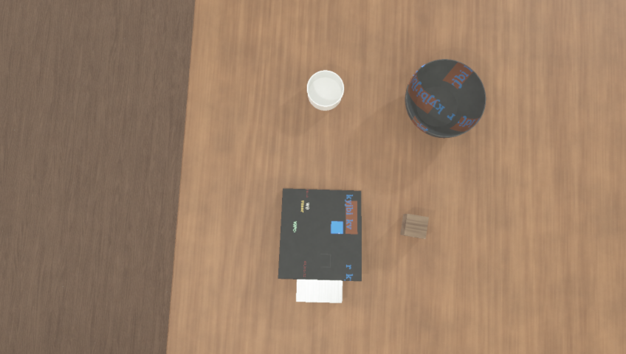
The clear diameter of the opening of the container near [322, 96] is 5.0cm.
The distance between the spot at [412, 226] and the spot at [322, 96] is 22.5cm.
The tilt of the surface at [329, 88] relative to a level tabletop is 0 deg.
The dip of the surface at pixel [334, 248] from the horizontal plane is 13 deg.
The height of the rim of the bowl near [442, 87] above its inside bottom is 4.8cm.
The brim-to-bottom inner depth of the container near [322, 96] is 2.6cm.
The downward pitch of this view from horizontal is 84 deg.
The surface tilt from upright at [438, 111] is 90 deg.
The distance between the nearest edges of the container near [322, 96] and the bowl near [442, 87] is 8.6cm.
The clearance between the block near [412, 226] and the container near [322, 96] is 18.2cm.
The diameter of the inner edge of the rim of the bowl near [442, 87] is 10.6cm.
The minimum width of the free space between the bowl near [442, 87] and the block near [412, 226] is 11.0cm.
